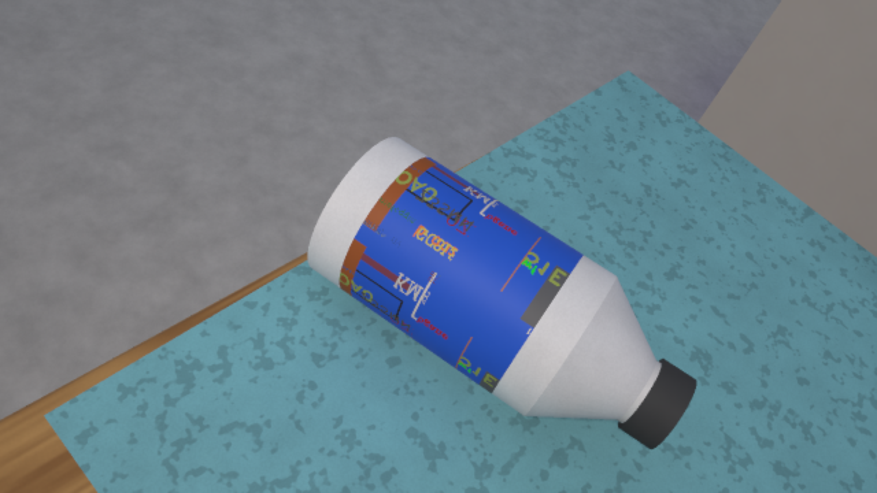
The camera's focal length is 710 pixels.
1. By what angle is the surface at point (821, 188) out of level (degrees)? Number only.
90
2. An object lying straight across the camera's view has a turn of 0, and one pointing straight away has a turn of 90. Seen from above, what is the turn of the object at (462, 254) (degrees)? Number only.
33
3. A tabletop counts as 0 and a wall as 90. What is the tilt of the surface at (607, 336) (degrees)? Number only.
36
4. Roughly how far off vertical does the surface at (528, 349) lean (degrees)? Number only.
36
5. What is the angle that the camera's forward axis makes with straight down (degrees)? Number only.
40
